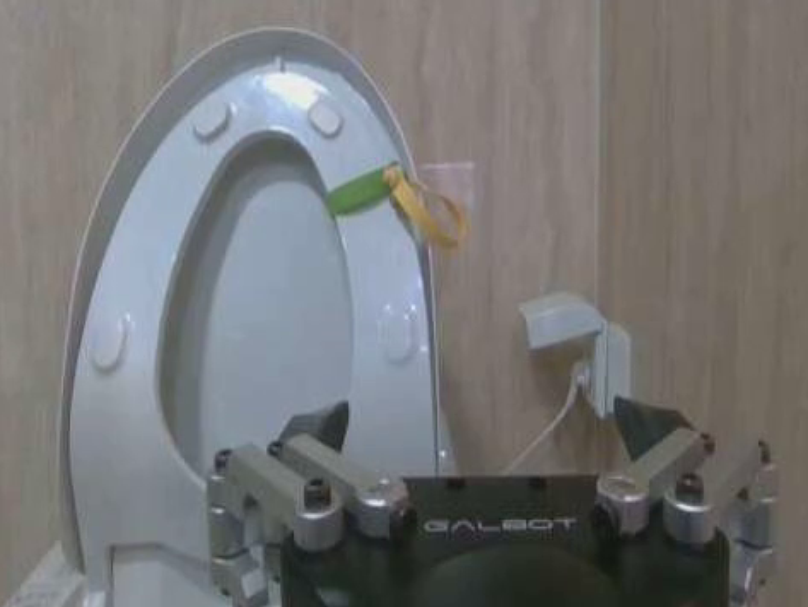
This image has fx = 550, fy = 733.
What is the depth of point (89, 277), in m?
0.569
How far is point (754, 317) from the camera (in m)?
0.530
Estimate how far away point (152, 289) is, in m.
0.575
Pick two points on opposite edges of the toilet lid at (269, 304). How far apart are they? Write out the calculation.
Real size ≈ 36.6 cm
Edge pixels: (70, 314), (430, 296)
Apparent size = √((430 − 70)² + (314 − 296)²) = 360 px
